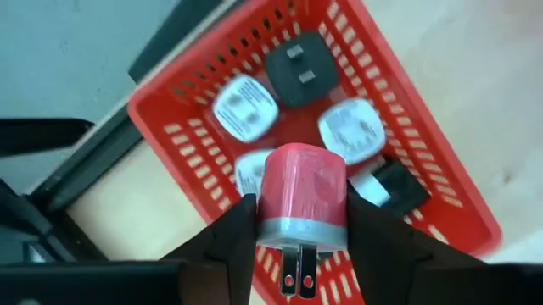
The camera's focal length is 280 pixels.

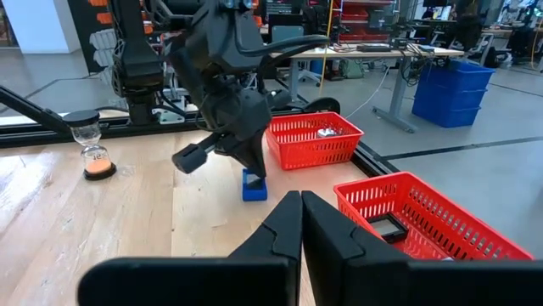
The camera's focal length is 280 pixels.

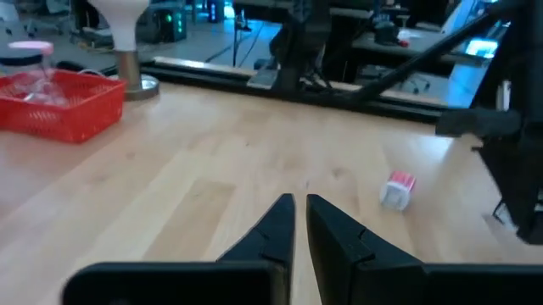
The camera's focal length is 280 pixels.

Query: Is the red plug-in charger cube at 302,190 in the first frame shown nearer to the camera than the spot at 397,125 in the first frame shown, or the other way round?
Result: the red plug-in charger cube at 302,190 in the first frame shown
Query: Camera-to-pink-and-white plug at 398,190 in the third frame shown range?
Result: about 29.1 cm
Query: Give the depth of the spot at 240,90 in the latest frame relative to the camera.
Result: about 54.7 cm
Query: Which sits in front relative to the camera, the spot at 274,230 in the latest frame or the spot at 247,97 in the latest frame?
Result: the spot at 274,230 in the latest frame
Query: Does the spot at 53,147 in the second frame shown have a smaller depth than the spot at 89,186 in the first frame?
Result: no
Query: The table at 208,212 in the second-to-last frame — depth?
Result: about 36.1 cm
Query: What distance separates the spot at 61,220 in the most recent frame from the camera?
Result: about 24.7 cm
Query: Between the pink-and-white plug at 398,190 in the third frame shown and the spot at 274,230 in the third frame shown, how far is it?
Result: about 25.6 cm
